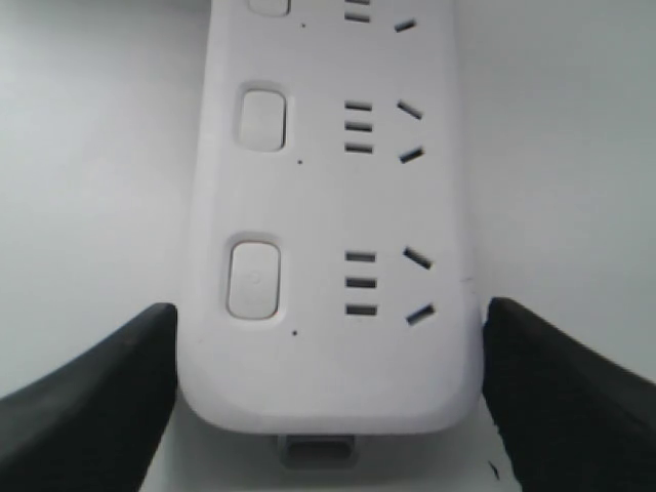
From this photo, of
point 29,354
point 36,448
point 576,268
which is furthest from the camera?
point 576,268

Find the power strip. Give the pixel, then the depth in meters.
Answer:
(328, 349), 0.113 meters

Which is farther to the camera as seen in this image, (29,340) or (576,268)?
(576,268)

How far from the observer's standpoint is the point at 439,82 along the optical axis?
144 mm

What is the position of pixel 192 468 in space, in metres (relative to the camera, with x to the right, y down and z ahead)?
(-0.033, 0.061, 0.126)

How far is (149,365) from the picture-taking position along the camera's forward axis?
10.1cm

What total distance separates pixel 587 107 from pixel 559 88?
0.012m

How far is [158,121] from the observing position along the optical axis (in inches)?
6.08

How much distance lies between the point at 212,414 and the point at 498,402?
6.2 centimetres

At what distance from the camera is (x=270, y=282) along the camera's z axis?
11.6 centimetres

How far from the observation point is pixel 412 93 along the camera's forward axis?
0.460 feet

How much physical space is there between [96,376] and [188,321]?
0.030 m

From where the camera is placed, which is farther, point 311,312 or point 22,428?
point 311,312

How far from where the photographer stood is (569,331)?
0.511 feet

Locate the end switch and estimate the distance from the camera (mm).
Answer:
[253,279], 116 mm

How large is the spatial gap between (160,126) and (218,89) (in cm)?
3.2

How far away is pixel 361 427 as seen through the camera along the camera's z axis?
0.358 ft

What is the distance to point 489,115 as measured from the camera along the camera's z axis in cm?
17.7

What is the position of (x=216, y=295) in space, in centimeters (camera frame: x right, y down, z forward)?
(-2.5, 1.6, 11.4)
